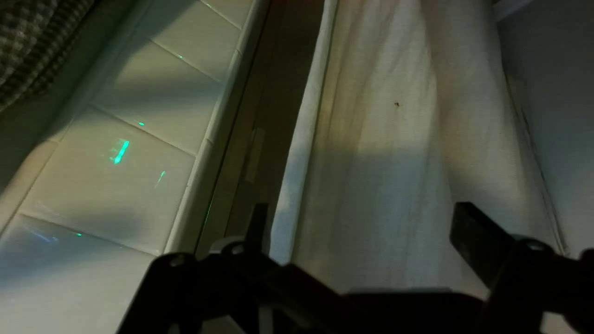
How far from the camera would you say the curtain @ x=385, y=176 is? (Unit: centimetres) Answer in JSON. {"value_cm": 38.6}
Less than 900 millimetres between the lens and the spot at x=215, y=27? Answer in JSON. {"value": true}
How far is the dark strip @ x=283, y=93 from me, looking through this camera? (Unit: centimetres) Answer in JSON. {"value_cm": 61.6}
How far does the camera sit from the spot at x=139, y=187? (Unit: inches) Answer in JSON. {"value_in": 12.2}
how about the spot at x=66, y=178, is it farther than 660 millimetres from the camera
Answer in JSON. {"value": false}
